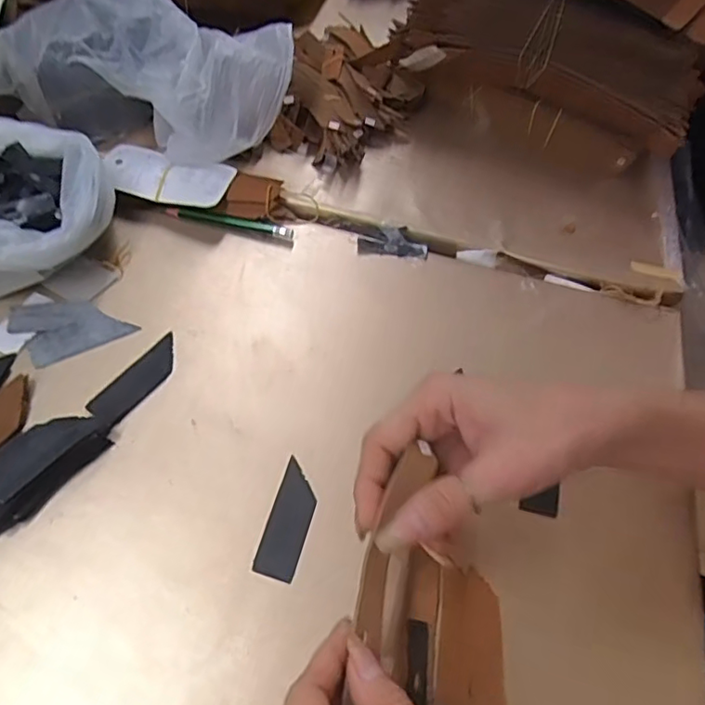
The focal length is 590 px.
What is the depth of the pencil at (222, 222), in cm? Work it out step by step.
Edges: (165, 208), (294, 236)
Actual size parallel to the image plane: about 10.0 cm
Size in the image = sqrt((294 - 165)^2 + (236 - 208)^2) = 132 px
Distance = focal length * actual size / size in the image = 590 * 10.0 / 132 = 44.7 cm
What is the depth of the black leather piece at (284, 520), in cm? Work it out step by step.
Edges: (295, 458), (256, 574)
Actual size parallel to the image plane: about 6.8 cm
Size in the image = sqrt((295 - 256)^2 + (574 - 458)^2) = 122 px
Distance = focal length * actual size / size in the image = 590 * 6.8 / 122 = 32.9 cm
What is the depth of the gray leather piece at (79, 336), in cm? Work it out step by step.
Edges: (34, 367), (139, 327)
Actual size parallel to the image plane: about 7.4 cm
Size in the image = sqrt((139 - 34)^2 + (367 - 327)^2) = 112 px
Distance = focal length * actual size / size in the image = 590 * 7.4 / 112 = 39.0 cm
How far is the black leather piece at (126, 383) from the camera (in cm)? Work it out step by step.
Edges: (91, 418), (173, 343)
Actual size parallel to the image plane: about 7.0 cm
Size in the image = sqrt((173 - 91)^2 + (418 - 343)^2) = 111 px
Distance = focal length * actual size / size in the image = 590 * 7.0 / 111 = 37.2 cm
